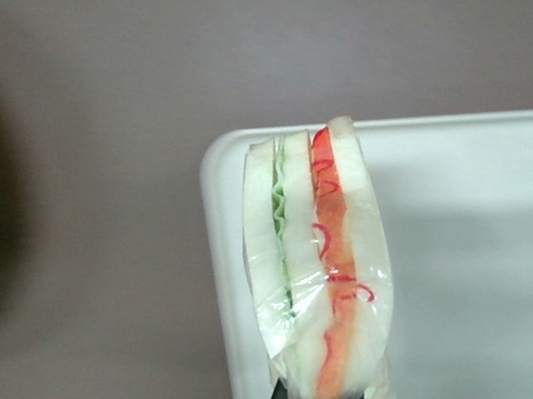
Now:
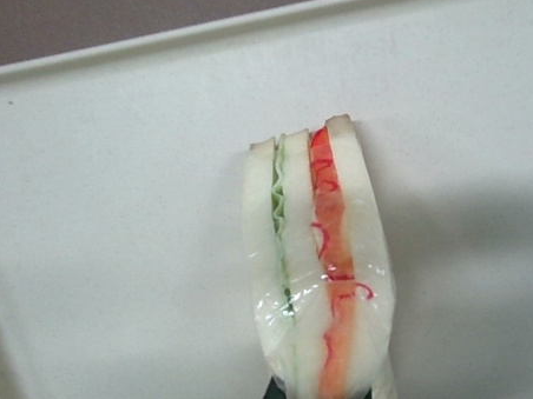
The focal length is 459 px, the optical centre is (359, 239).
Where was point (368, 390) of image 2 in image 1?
on the gripper
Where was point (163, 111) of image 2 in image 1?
[389, 165]
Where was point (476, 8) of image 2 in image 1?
out of view
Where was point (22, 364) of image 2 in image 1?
[252, 318]
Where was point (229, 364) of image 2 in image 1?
[395, 336]
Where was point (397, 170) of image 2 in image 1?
out of view
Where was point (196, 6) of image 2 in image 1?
[425, 102]
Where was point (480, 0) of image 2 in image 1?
out of view
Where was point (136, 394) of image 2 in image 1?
hidden
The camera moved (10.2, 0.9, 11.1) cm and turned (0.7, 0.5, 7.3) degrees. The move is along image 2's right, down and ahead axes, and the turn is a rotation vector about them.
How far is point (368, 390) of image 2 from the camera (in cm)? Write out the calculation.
Match in image 1: it moves with the camera, so can't triangulate
Depth ≈ 14.0 cm
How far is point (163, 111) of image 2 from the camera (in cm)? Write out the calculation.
Match in image 1: (389, 165)
Lens distortion: small
With the camera's turn undone = (389, 165) rotated by (-0.7, -0.5, -7.3) degrees = (376, 168)
Shift in x = 376 - 163 = 213 px
Pixels from centre = 376 - 359 = 17 px
Depth = (focal length * move right - pixels from centre * move ahead) / shift = (459 * 10.2 - 17 * 11.1) / 213 = (4681.8 - 188.7) / 213 = 4493.1 / 213 = 21.1 cm
